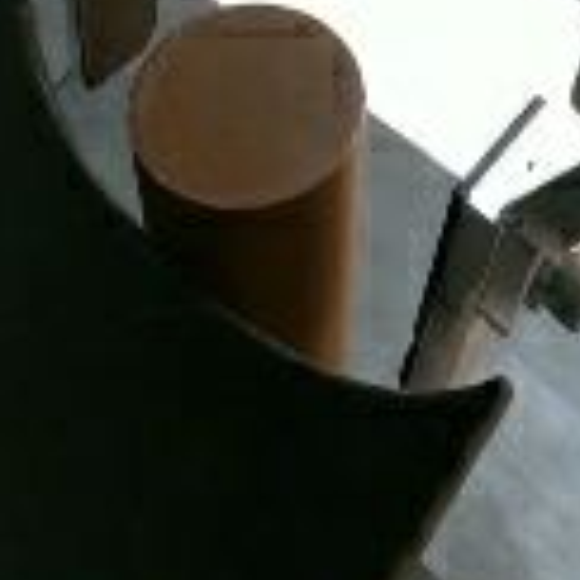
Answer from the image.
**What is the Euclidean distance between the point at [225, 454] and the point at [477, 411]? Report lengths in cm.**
3.6 centimeters

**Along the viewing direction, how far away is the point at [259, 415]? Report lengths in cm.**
10.9 centimeters

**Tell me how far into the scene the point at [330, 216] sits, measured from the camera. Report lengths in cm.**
12.3 centimeters

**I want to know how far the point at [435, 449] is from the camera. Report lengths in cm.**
9.8 centimeters

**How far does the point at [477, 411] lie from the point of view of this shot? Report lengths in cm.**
9.7 centimeters

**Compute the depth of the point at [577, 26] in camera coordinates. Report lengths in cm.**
60.4 centimeters

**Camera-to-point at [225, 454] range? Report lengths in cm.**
11.0 centimeters

